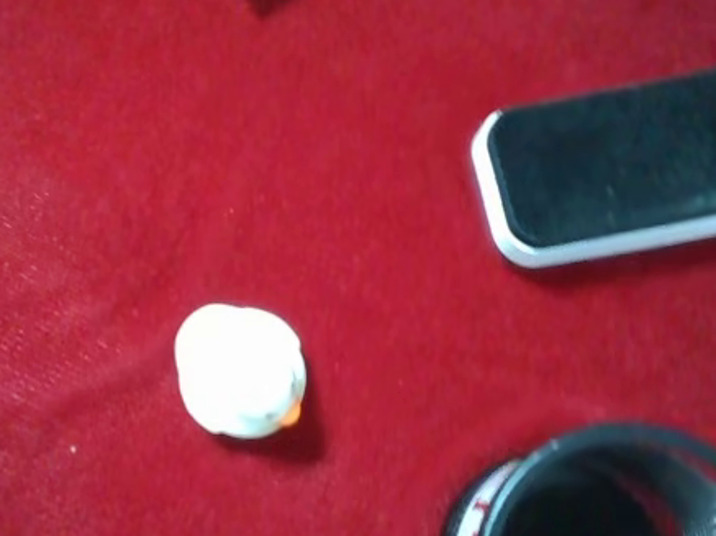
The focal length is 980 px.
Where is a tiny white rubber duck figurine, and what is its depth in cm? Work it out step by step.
Pixel: (238, 354)
Opposite edges: (240, 307), (240, 436)
Size in pixels = 436 - 307 = 129 px
Physical size: about 4.7 cm
Distance from the camera = focal length * physical size / size in pixels = 980 * 4.7 / 129 = 35.7 cm
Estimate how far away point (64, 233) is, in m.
0.392
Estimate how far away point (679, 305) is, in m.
0.388
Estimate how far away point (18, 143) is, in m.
0.401
